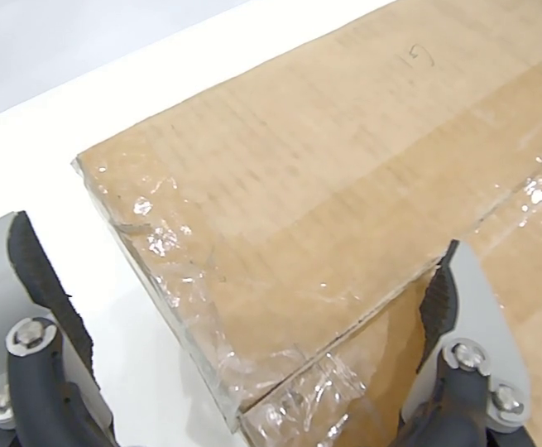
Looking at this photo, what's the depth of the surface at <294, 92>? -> 18.5 centimetres
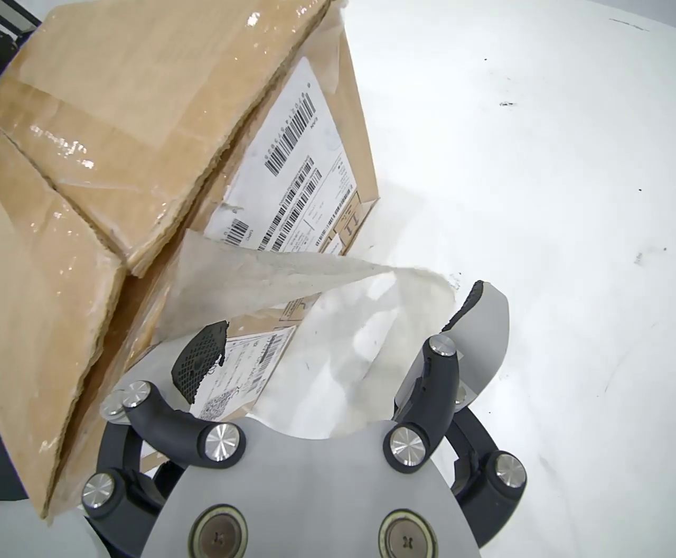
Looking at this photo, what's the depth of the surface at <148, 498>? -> 6.2 centimetres
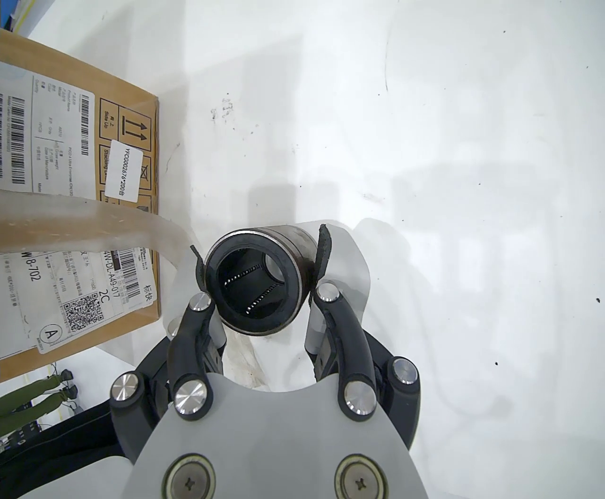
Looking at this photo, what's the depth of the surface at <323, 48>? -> 14.7 centimetres
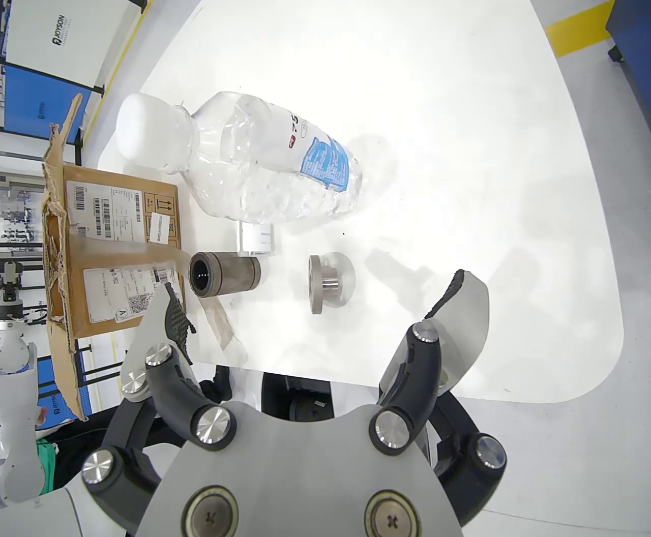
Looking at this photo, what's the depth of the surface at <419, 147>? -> 19.3 centimetres
